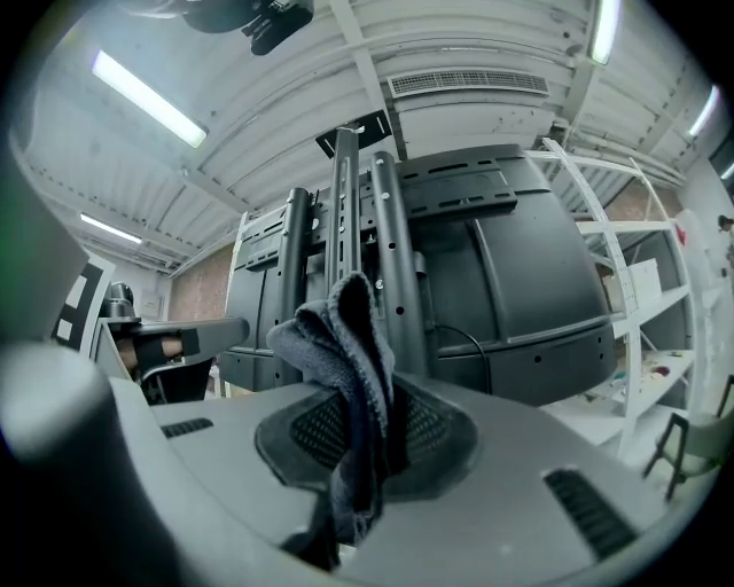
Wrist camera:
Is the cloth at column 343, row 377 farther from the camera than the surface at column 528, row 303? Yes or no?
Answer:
No.
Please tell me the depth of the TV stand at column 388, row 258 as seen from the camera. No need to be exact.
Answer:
23 cm.
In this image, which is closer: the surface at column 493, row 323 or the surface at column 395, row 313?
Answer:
The surface at column 395, row 313.
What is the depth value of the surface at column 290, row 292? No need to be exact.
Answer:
29 cm.
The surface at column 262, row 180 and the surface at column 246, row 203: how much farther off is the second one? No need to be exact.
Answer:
30 cm.
